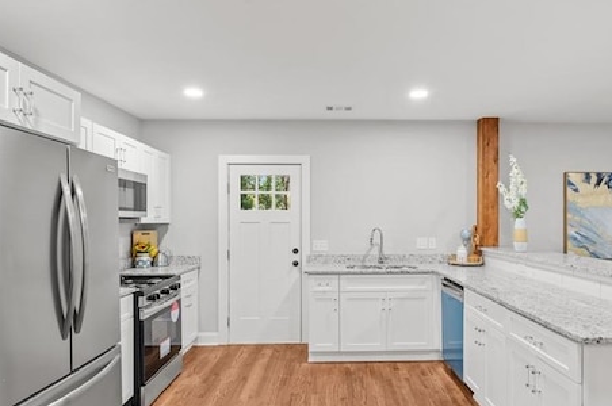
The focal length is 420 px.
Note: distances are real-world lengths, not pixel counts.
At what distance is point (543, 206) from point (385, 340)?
2410 mm

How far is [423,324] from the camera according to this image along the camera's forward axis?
157 inches

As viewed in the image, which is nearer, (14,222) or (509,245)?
(14,222)

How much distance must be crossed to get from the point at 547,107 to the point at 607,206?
4.92 feet

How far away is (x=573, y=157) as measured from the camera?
4.65 meters

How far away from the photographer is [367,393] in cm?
328

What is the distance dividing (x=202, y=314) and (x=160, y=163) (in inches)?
66.9

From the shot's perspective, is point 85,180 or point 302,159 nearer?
point 85,180

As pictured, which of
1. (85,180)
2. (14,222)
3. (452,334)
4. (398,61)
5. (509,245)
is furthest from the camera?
(509,245)

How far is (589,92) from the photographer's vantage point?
11.6 ft

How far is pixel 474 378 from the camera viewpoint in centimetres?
302

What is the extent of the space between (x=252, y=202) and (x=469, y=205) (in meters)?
2.43

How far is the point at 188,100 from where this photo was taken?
3.98m

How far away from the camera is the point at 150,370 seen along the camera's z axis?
3.21m

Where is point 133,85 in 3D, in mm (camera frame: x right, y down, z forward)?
(-1383, -941, 3544)

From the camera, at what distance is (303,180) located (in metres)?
4.69

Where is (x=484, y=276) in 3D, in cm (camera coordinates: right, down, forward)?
(159, 66, 365)

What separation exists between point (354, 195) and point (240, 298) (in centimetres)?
170

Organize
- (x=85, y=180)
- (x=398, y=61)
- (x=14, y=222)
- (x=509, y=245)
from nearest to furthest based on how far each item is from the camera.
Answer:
(x=14, y=222)
(x=85, y=180)
(x=398, y=61)
(x=509, y=245)

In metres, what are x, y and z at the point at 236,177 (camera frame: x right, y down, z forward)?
(-0.76, -0.27, 4.74)

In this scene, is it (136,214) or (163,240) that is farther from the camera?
(163,240)

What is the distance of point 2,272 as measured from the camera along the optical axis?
162 centimetres

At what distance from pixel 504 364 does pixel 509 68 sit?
205 centimetres
